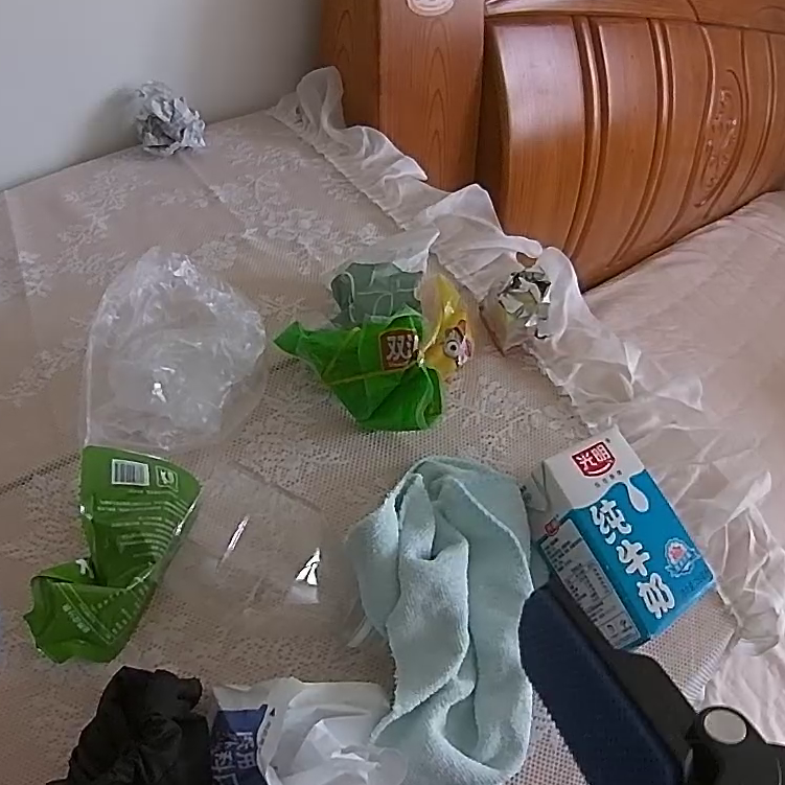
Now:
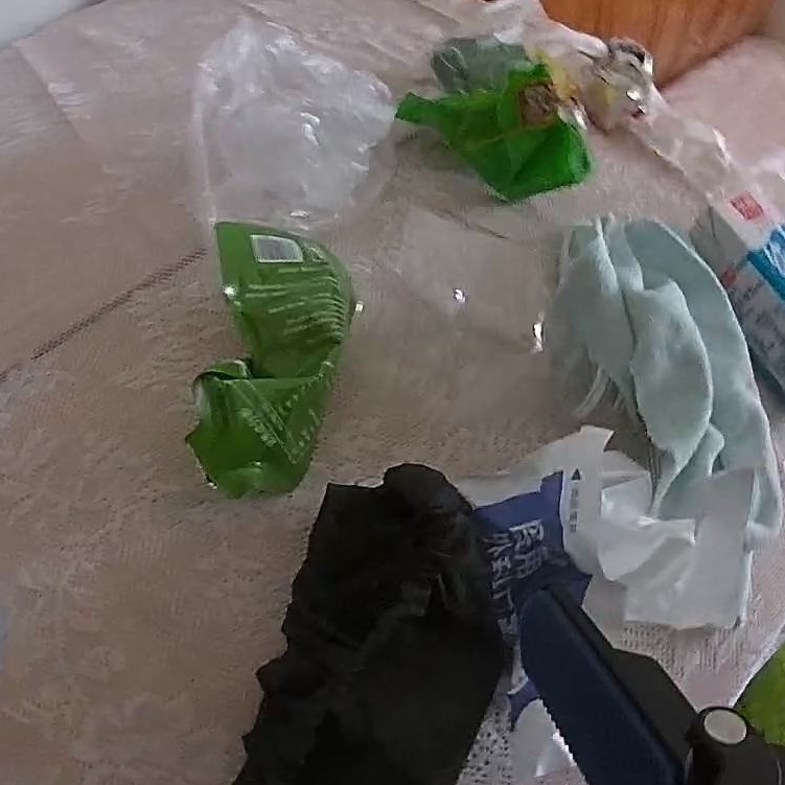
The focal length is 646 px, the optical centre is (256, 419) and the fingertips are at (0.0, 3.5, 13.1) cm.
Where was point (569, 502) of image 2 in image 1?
[262, 730]
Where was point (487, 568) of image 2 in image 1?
[205, 758]
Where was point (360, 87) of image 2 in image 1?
[236, 326]
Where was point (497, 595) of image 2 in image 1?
[220, 776]
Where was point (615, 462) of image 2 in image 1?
[354, 695]
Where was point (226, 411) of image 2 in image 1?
[53, 604]
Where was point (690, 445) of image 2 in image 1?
[423, 694]
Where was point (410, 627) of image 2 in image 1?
out of view
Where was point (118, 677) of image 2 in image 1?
out of view
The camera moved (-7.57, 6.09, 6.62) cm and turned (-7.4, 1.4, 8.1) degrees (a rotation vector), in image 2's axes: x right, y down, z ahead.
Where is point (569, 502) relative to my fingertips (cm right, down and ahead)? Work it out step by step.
Match in image 1: (262, 730)
Lens distortion: too large to triangulate
Depth by eye ≈ 16.5 cm
Right of the camera ≈ 8.8 cm
Down from the camera ≈ 2.3 cm
Offset = (right, down, depth) - fingertips = (8.8, 2.3, 16.5) - (0.0, 3.5, 13.1) = (8.8, -1.2, 3.4) cm
Between the fingers? no
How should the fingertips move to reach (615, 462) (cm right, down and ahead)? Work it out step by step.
Match in image 1: (354, 695)
Lens distortion: too large to triangulate
Depth by eye ≈ 20.1 cm
Right of the camera ≈ 12.6 cm
Down from the camera ≈ 1.5 cm
Offset = (right, down, depth) - fingertips = (12.6, 1.5, 20.1) - (0.0, 3.5, 13.1) = (12.6, -2.0, 7.0) cm
Between the fingers? no
